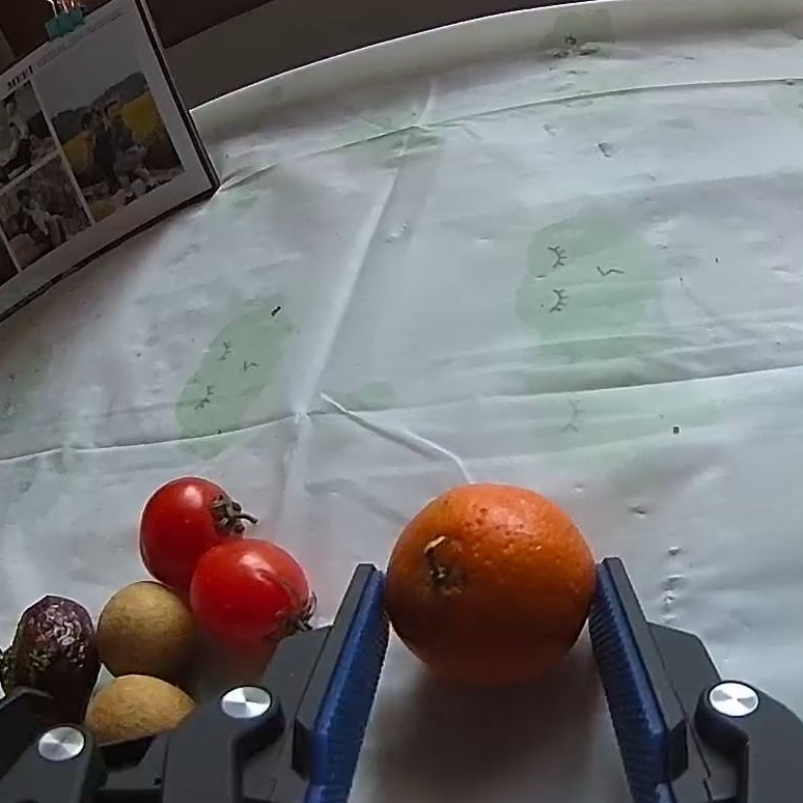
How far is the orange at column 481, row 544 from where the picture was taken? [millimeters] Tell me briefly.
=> The distance from the camera to the orange at column 481, row 544 is 107 mm.
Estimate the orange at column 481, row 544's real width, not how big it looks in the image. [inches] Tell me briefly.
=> The physical width of the orange at column 481, row 544 comes out to 1.5 in.
